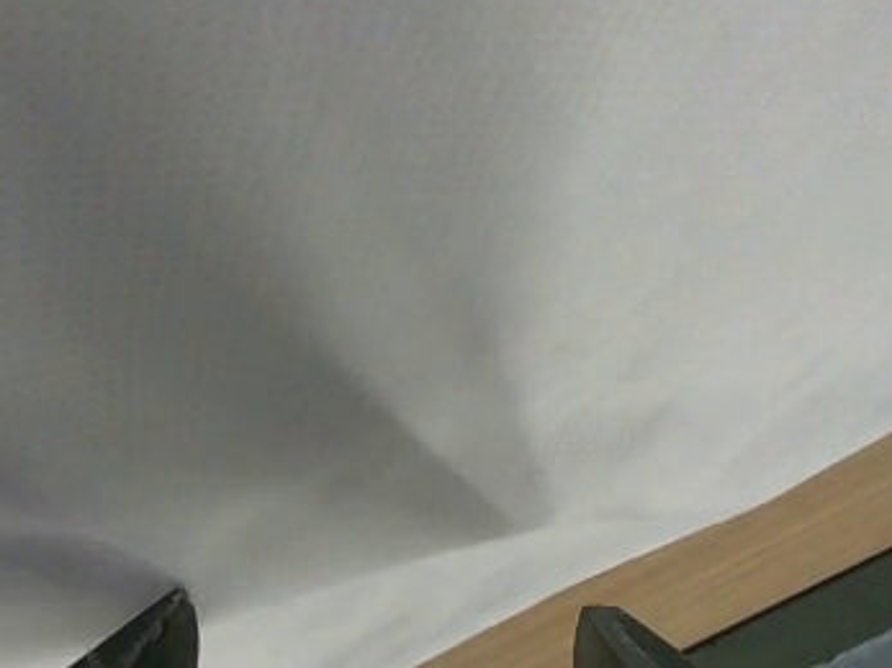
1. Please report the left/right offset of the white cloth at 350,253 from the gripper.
Left: 0.3 centimeters.
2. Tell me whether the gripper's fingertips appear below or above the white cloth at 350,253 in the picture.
Below.
